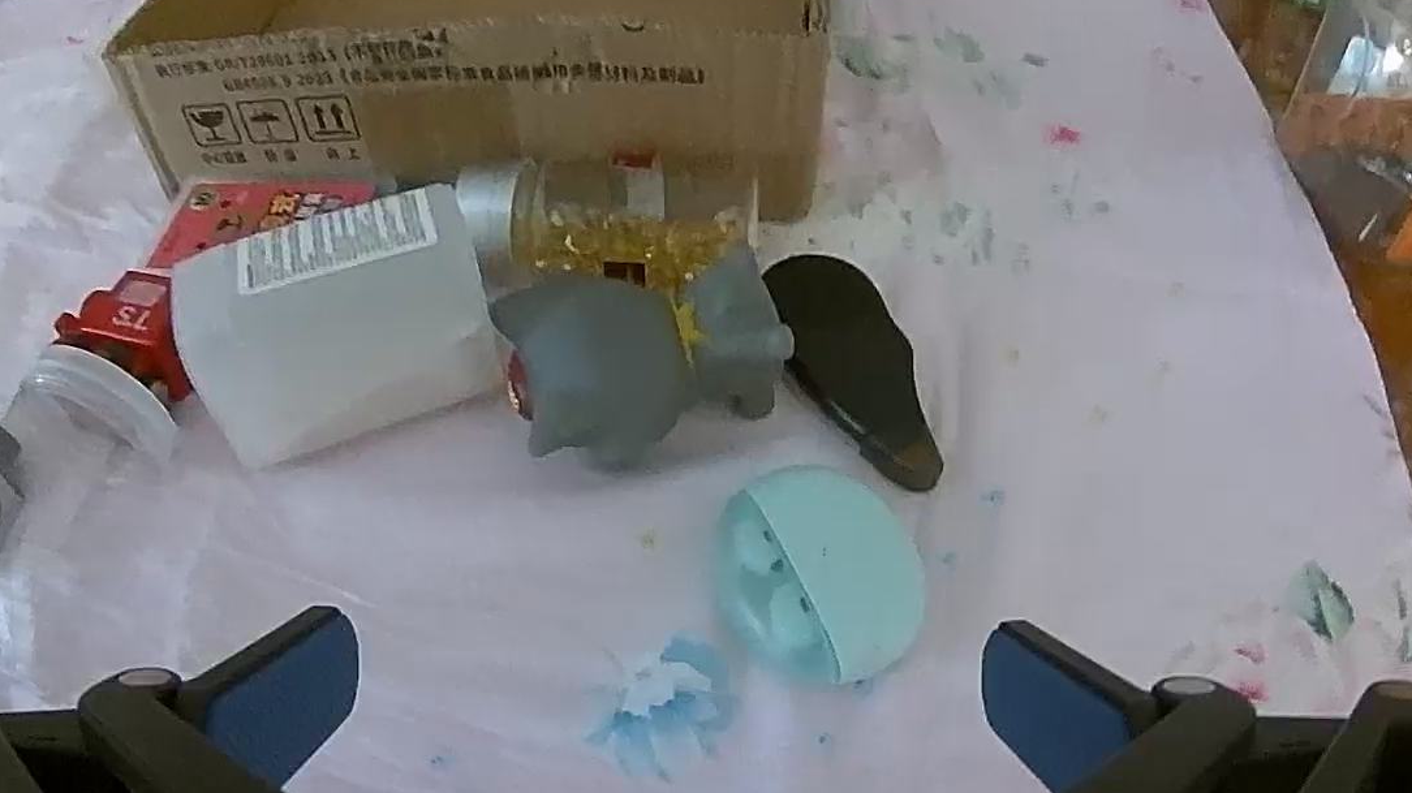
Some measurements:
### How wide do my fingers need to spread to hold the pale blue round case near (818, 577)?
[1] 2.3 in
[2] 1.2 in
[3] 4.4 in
1

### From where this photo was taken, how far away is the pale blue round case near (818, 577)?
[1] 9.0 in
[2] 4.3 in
1

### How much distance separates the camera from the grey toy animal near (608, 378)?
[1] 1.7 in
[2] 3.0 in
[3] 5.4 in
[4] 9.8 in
4

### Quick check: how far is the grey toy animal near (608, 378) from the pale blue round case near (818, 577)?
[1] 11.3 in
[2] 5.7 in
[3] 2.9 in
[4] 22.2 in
3

